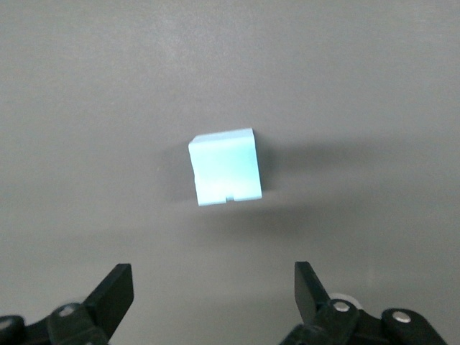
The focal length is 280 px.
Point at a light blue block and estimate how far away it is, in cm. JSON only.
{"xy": [224, 157], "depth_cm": 25.0}
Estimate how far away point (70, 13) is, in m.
0.277
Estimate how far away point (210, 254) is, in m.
0.342
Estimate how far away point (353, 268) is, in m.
0.342
